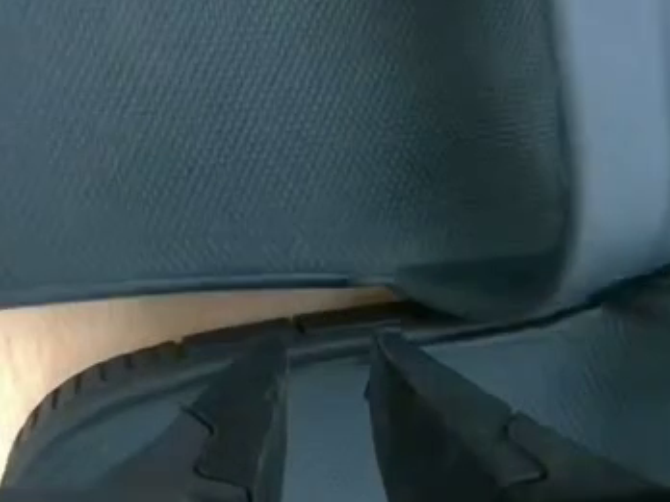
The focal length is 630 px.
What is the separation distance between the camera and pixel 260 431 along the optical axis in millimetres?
68

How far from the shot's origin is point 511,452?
0.07 metres

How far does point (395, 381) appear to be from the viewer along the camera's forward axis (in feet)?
0.29

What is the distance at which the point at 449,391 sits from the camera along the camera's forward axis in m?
0.08

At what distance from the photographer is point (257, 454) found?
0.06 metres

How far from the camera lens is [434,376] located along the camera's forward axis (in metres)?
0.09

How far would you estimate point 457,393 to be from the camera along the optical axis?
0.264 ft

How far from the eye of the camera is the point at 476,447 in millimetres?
66

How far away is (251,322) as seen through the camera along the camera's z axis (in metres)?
0.14
